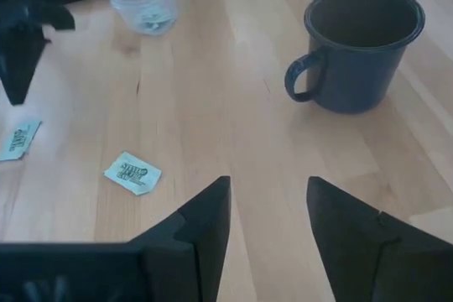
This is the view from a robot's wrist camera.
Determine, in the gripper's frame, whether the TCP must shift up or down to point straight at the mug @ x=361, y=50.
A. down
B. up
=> B
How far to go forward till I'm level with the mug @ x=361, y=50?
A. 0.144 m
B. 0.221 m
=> A
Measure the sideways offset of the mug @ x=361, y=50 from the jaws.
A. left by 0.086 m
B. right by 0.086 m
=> B
